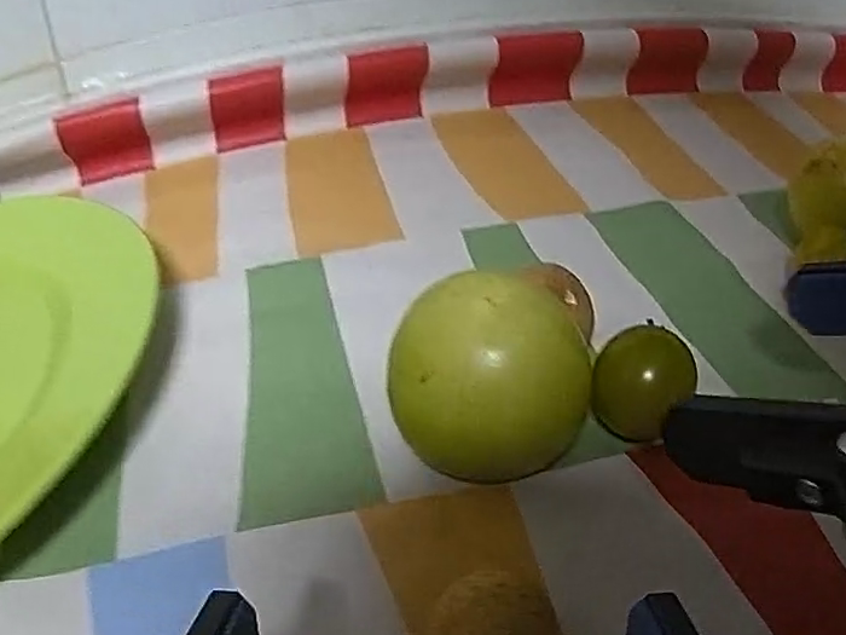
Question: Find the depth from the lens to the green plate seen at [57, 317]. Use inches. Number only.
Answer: 9.1

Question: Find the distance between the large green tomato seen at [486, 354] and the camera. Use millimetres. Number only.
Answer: 160

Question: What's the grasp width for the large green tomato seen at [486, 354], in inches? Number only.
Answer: 1.8

